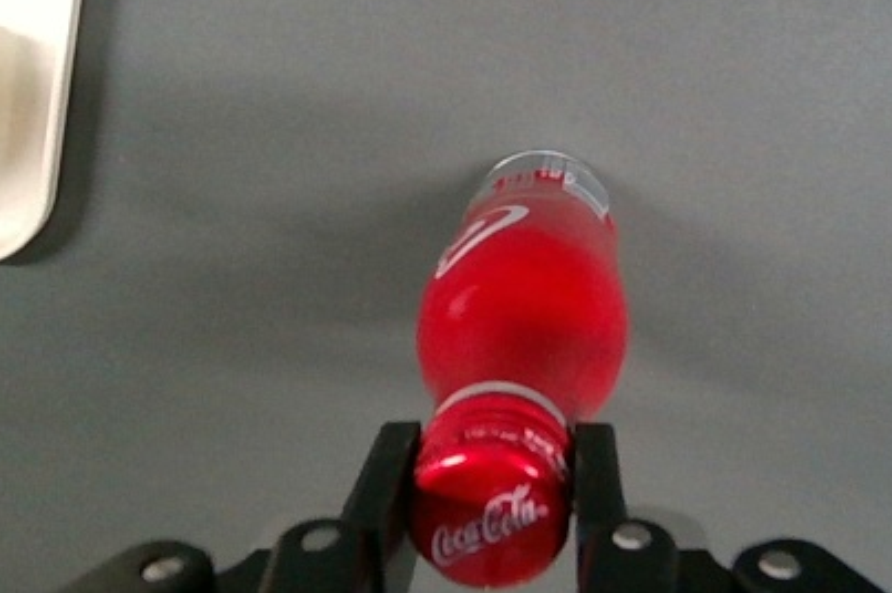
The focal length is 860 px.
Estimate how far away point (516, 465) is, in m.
0.130
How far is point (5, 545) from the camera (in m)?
0.341
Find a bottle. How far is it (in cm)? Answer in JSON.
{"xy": [521, 330], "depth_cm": 17.8}
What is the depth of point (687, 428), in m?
0.326
